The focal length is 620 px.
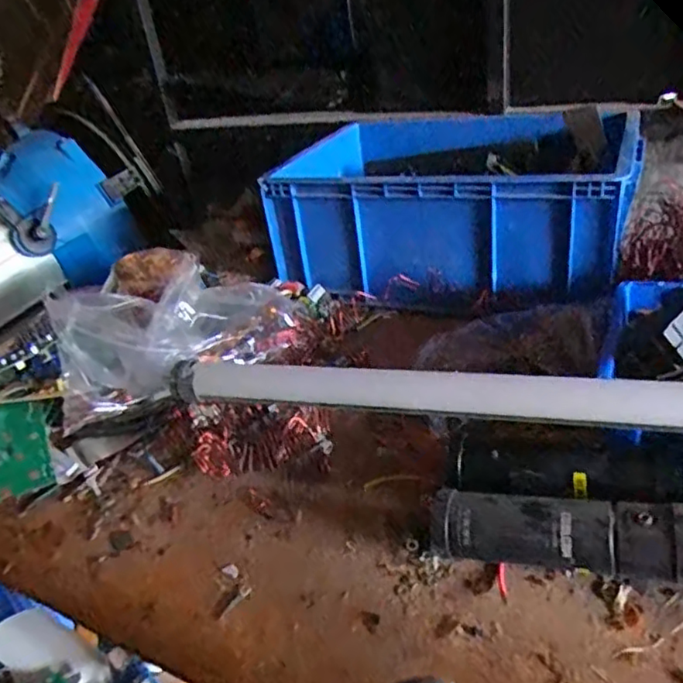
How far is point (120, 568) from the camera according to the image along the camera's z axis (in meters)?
0.56

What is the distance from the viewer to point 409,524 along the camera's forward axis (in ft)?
1.78

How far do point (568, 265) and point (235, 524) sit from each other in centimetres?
48.5

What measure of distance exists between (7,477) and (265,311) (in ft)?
1.11

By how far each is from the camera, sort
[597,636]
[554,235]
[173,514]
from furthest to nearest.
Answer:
[554,235], [173,514], [597,636]

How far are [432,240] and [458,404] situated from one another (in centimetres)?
33.2

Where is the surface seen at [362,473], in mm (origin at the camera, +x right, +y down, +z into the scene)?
(20, 130, 607)

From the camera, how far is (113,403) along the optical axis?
69.3 centimetres

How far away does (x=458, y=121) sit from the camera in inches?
41.50

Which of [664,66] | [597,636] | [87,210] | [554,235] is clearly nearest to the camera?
[597,636]

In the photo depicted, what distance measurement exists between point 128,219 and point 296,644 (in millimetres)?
1061

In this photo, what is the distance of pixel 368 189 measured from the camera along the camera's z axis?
80.0 centimetres

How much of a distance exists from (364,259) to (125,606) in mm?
520

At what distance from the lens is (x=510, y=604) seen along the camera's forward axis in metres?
0.47

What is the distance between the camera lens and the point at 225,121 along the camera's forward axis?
55.42 inches

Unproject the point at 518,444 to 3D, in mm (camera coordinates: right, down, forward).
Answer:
(150, 87, 523)

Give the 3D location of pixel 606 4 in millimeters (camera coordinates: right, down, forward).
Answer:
(442, -562, 1027)

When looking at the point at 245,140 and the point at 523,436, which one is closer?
the point at 523,436

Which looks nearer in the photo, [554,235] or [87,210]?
[554,235]

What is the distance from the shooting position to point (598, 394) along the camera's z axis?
48.7 centimetres

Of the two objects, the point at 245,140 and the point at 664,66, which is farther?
the point at 245,140

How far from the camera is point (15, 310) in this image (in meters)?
1.17

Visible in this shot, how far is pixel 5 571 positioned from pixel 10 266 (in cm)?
76.4
